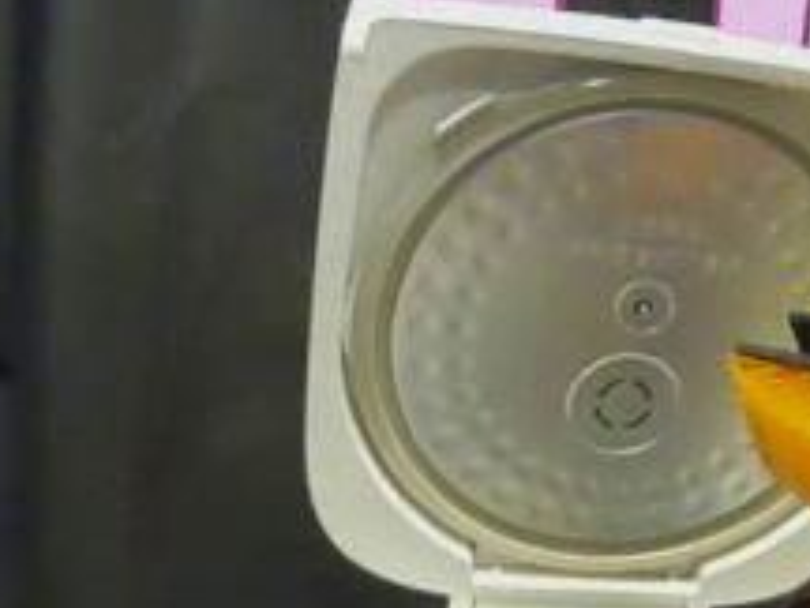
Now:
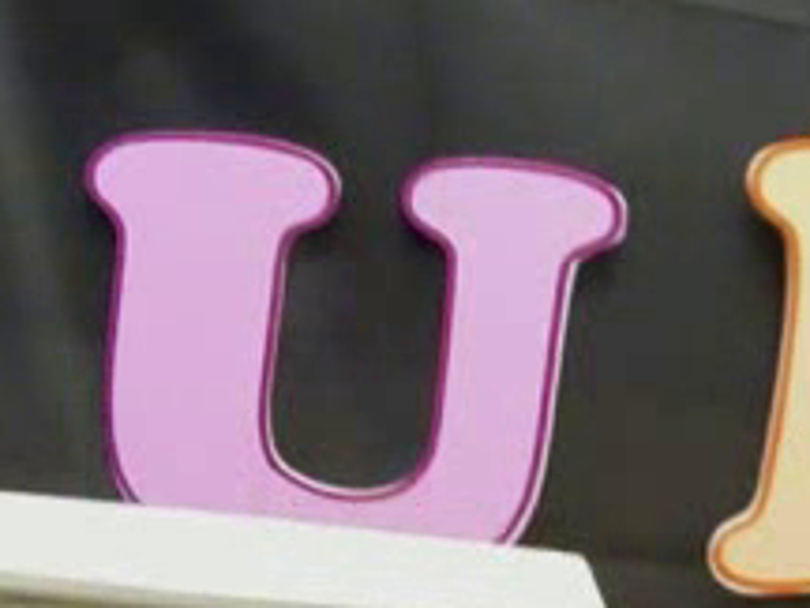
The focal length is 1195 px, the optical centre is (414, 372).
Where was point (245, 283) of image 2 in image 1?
out of view
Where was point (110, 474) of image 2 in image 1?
hidden
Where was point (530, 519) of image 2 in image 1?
hidden
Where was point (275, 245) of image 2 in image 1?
out of view
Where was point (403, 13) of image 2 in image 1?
out of view
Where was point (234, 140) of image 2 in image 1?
out of view
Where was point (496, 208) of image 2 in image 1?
out of view
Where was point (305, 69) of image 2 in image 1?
out of view
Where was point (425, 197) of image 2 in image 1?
out of view
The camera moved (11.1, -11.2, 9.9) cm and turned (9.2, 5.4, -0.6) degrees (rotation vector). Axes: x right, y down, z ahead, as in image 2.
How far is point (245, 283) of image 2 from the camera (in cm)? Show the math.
In image 1: out of view, so can't triangulate
Depth ~ 66.2 cm
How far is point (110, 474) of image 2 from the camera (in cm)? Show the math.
In image 1: hidden, so can't triangulate
Depth ~ 66.5 cm
